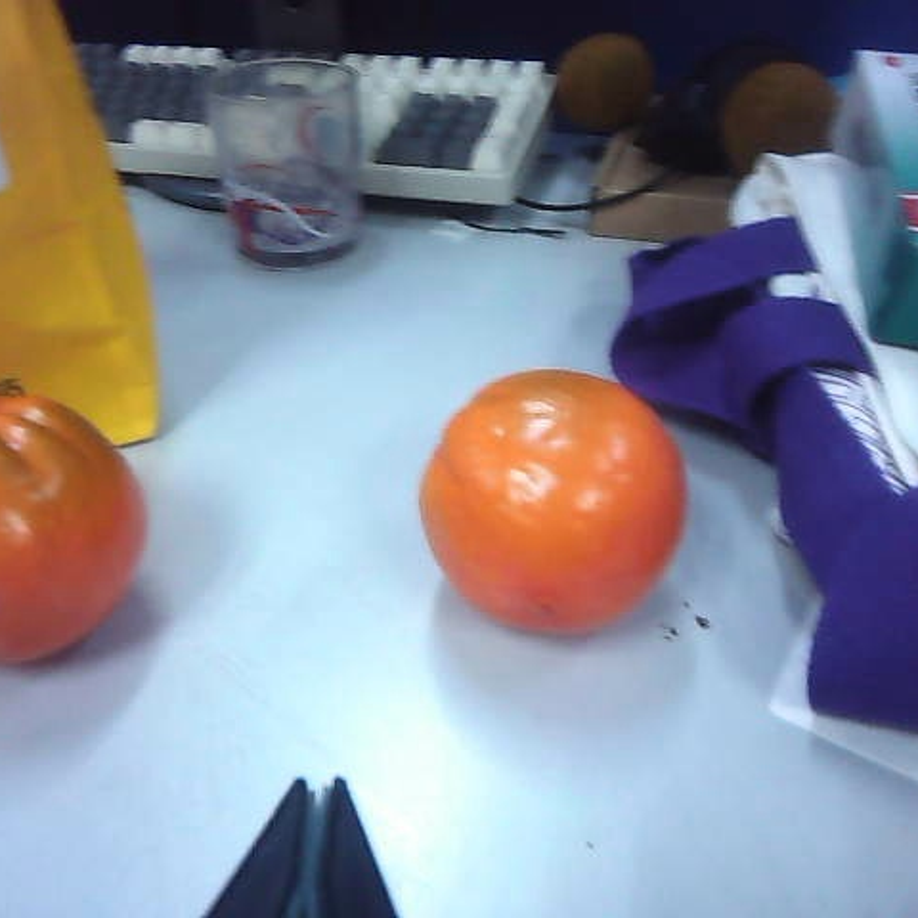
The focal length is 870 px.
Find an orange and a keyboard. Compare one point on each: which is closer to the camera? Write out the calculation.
Orange: pixel (551, 502), depth: about 22.5 cm
Keyboard: pixel (454, 125), depth: about 51.2 cm
Compare the depths: 22.5 < 51.2
Closer: orange
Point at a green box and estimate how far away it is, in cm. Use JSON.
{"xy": [917, 123], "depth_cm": 30.8}
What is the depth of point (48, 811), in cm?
22.8
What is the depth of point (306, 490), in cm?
32.7
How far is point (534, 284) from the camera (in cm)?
45.3
